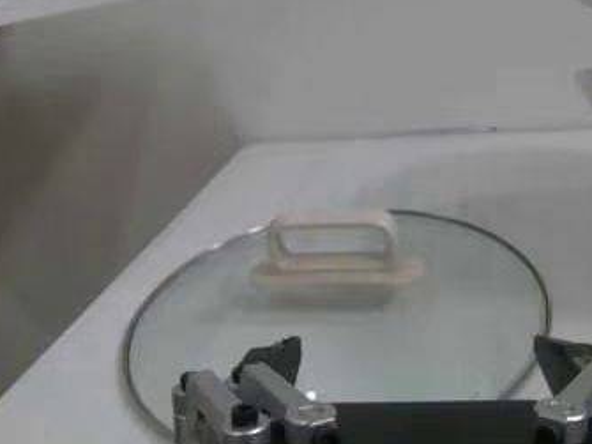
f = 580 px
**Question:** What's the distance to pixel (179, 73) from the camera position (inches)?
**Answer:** 29.3 in

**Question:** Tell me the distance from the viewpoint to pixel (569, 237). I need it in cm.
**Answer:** 43.9 cm

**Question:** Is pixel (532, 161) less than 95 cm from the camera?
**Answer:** yes

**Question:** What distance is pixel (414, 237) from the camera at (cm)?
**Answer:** 47.0 cm

